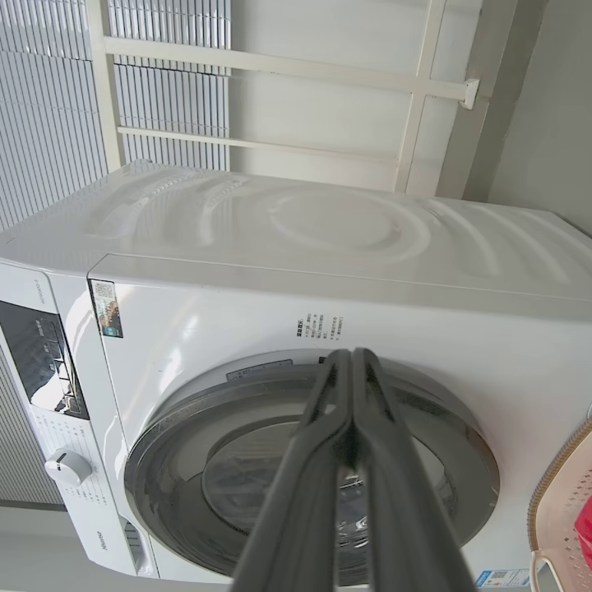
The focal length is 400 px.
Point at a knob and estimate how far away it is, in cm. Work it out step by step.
Position in the image: (67, 467)
Endpoints: (50, 456), (84, 479)
Apparent size = √((84 − 50)² + (479 − 456)²) = 41 px
True size ≈ 5.6 cm
Depth = focal length × true size / apparent size = 400 × 5.6 / 41 = 54.6 cm
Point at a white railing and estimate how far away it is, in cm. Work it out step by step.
Position in the image: (418, 85)
Endpoints: (96, 95), (475, 95)
Apparent size = 475 − 96 = 379 px
True size ≈ 100.8 cm
Depth = focal length × true size / apparent size = 400 × 100.8 / 379 = 106.4 cm
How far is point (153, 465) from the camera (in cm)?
47.0
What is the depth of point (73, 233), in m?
0.463
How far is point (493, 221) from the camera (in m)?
0.676
